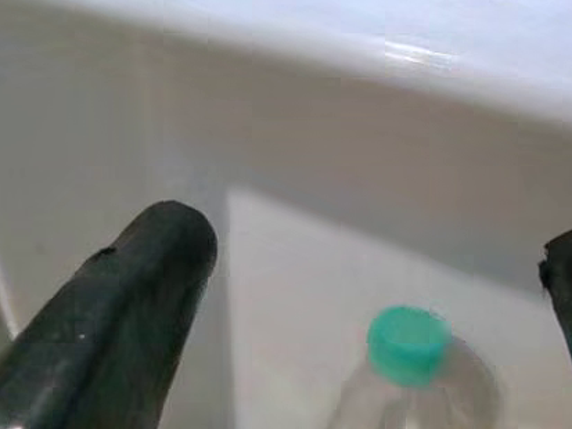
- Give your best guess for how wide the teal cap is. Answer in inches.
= 1.1
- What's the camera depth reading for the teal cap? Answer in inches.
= 7.4
